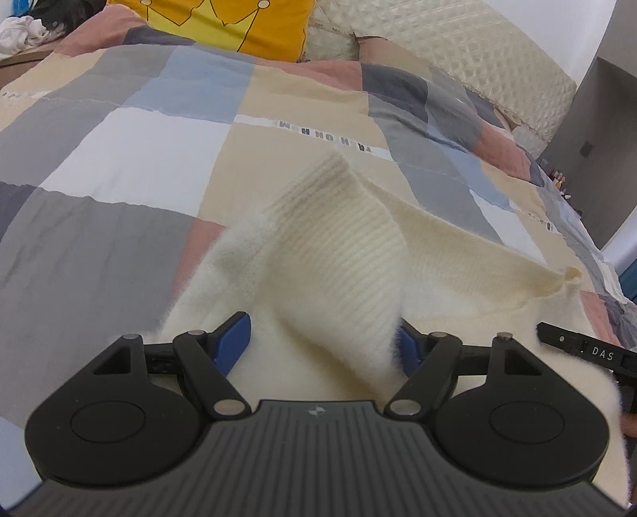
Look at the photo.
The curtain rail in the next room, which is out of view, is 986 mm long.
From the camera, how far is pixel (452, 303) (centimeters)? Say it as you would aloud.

Twenty-one centimetres.

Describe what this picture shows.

A black gripper with blue pads is at a cream-coloured piece of fabric lying on a bed with a multicoloured checked cover, with a yellow cushion and a quilted headboard behind.

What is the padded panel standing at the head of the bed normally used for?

It is a headboard, normally used to lean against and to keep pillows in place.

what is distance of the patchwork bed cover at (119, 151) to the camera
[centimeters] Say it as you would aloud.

Twenty-five centimetres.

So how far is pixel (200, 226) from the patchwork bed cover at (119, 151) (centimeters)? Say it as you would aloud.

Fifteen centimetres.

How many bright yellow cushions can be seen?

There is one bright yellow cushion.

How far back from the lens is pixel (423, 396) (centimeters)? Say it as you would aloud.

Six centimetres.

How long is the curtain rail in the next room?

The curtain rail in the next room is 986 mm long.

